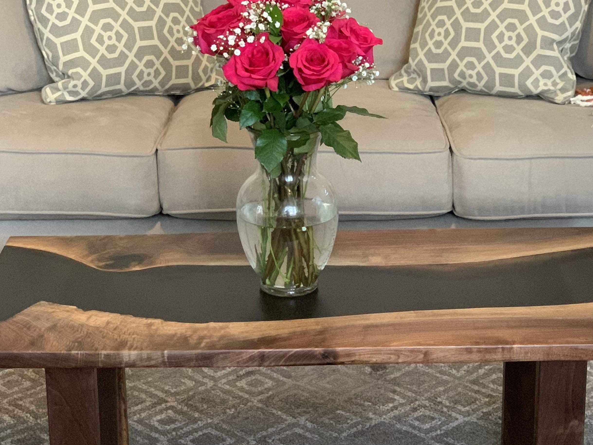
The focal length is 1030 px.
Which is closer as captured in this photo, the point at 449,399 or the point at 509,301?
the point at 509,301

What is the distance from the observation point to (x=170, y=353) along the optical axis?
4.33ft

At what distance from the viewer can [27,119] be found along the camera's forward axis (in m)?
2.22

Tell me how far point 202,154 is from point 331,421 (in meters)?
0.60

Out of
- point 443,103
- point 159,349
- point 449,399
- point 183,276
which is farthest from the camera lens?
point 443,103

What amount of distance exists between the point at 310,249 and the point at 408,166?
0.66m

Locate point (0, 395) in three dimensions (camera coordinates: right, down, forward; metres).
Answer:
(-0.59, 0.35, 2.07)

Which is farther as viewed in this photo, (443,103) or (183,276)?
(443,103)

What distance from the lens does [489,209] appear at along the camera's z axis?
2111mm

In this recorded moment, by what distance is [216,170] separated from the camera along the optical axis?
6.90ft

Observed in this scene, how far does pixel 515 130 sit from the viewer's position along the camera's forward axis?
2.13 m

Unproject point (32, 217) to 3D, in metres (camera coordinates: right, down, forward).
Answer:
(-0.55, -0.01, 2.15)

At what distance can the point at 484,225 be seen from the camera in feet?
7.07

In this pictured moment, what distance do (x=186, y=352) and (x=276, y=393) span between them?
0.78m

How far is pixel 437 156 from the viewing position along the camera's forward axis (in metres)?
2.10

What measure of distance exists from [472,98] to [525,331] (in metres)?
1.13

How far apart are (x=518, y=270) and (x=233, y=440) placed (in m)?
0.66

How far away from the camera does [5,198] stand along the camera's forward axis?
6.94 feet

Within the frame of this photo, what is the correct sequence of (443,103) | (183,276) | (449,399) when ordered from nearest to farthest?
(183,276) < (449,399) < (443,103)

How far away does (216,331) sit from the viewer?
1382 mm

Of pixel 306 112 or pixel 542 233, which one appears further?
pixel 542 233

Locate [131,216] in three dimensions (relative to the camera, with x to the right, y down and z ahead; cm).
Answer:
(-34, -1, 214)

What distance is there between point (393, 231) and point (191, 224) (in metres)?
0.58
